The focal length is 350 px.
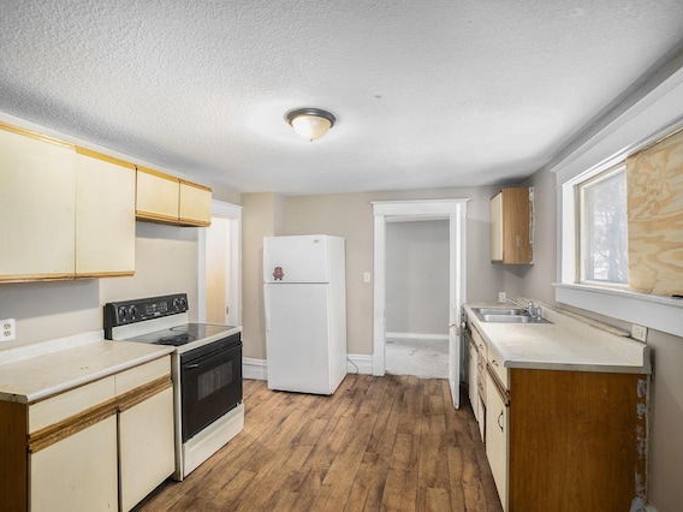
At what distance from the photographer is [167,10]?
1140 millimetres

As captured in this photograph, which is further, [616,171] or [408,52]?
[616,171]

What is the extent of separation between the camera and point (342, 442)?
8.82 ft

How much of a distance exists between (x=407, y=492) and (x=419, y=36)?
7.79 feet

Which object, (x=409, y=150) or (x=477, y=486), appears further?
(x=409, y=150)

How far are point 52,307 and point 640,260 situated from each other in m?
3.22

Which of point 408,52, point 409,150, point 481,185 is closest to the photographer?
point 408,52

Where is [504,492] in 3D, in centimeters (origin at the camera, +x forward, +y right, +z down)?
(178, 82, 119)

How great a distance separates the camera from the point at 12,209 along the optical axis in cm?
167

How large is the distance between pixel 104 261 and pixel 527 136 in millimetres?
2809

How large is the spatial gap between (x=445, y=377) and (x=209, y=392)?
9.13 ft

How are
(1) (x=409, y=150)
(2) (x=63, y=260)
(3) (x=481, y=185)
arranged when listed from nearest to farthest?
(2) (x=63, y=260), (1) (x=409, y=150), (3) (x=481, y=185)

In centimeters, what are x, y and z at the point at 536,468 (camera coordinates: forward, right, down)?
(170, 94, 102)

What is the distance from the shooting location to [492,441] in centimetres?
212

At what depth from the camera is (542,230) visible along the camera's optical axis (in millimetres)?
3042

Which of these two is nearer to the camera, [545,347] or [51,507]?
[51,507]

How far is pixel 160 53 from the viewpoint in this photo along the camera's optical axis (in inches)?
54.5

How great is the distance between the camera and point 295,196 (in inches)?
177

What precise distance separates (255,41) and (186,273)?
2.36 m

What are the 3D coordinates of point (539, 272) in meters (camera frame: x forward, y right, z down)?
(3.14, 1.75, 0.14)

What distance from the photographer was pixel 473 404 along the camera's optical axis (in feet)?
10.1

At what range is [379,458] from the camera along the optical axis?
2.48 metres

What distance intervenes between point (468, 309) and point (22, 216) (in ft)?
10.8
